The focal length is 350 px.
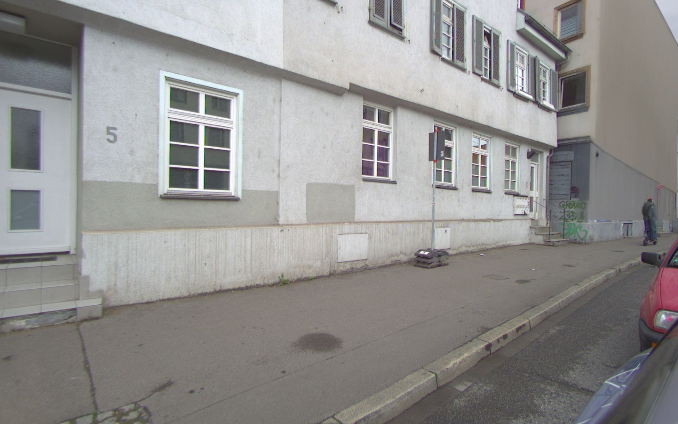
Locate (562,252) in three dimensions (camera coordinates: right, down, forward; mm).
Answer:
(6639, 1258, 10221)

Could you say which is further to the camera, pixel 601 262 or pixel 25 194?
pixel 601 262

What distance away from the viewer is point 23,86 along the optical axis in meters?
4.61

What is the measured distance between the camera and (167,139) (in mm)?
5001

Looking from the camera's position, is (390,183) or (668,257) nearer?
(668,257)

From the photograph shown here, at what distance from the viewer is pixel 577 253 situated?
33.2ft

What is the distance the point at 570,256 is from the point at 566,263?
1217 millimetres

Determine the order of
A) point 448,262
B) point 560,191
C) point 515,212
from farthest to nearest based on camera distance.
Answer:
1. point 560,191
2. point 515,212
3. point 448,262

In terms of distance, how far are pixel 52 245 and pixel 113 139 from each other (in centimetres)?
176

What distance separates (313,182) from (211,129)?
6.47 ft

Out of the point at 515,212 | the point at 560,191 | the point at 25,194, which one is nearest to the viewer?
the point at 25,194

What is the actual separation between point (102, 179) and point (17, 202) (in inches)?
50.6

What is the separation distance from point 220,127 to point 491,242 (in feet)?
28.3

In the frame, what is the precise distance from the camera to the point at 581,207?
13.4m

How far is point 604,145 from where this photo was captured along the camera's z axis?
13.6 metres

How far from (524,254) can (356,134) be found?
6.12 meters

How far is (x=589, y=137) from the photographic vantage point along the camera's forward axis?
43.0 ft

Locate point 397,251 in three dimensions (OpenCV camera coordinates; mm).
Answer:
(1406, 930, 7871)

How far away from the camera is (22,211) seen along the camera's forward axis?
4648 mm

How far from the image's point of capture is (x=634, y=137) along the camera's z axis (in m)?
14.8

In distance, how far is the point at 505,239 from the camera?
36.9ft

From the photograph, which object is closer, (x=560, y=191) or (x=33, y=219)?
(x=33, y=219)

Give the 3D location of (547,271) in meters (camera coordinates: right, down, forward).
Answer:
(4.45, 1.28, 7.30)
